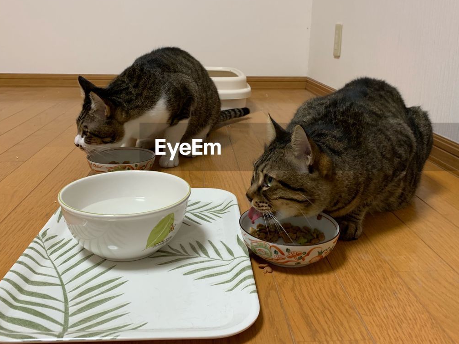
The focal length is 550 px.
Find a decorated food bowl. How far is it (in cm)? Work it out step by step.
Position in the image: (291, 248)
Edges: (244, 240), (337, 240)
Apparent size = 337 − 244 = 93 px
Physical size ≈ 11.4 cm
Distance from the camera = focal length × physical size ÷ apparent size = 550 × 11.4 ÷ 93 = 67.4 cm
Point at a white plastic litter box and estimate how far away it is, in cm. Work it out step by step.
Position in the image: (230, 86)
Edges: (216, 66), (244, 106)
Apparent size = √((244 − 216)² + (106 − 66)²) = 49 px
Physical size ≈ 14.2 cm
Distance from the camera = focal length × physical size ÷ apparent size = 550 × 14.2 ÷ 49 = 159.4 cm
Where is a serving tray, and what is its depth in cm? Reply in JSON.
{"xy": [128, 289], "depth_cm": 61.9}
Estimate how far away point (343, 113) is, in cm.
79.9
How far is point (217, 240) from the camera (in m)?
0.718
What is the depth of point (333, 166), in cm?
68.5
